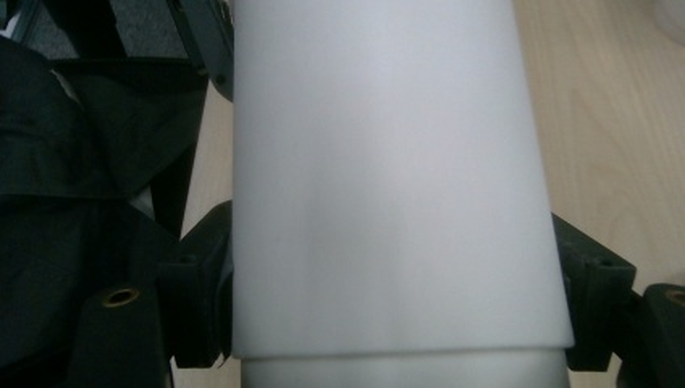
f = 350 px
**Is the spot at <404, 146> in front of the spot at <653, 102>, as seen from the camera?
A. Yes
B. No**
A

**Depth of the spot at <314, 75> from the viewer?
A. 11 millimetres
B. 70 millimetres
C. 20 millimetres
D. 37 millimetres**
B

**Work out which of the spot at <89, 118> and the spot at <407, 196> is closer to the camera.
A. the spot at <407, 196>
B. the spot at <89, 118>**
A

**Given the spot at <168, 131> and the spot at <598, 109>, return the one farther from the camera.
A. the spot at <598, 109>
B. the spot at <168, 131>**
B

